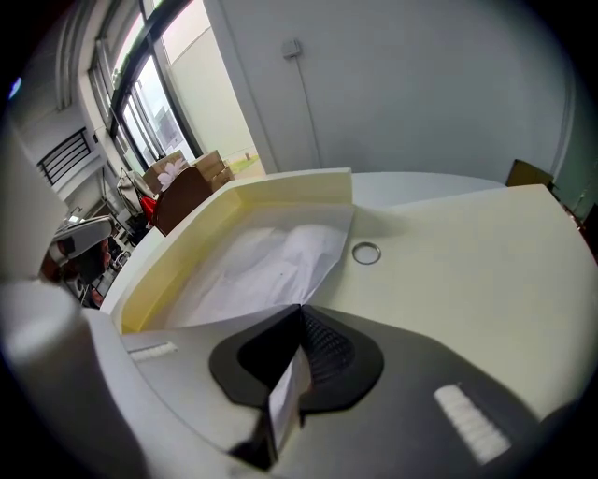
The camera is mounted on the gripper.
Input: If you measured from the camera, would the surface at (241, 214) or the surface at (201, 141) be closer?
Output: The surface at (241, 214).
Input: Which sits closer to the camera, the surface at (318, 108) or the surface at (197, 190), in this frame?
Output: The surface at (197, 190).
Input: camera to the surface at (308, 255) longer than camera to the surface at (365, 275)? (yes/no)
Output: Yes.
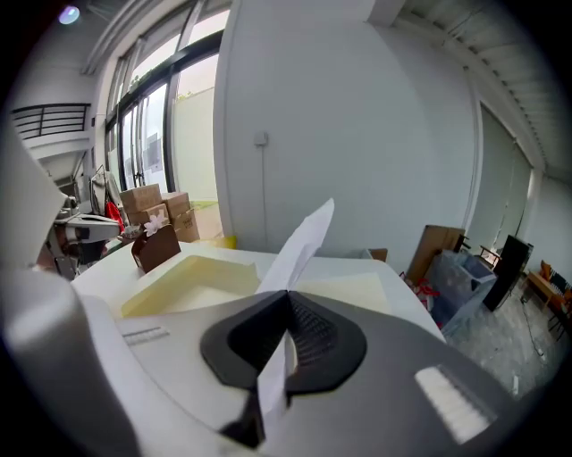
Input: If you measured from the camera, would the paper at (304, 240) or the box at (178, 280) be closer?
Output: The paper.
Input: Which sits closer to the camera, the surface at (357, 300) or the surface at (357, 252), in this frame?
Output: The surface at (357, 300).
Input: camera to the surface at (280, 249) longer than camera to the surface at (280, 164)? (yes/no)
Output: Yes.
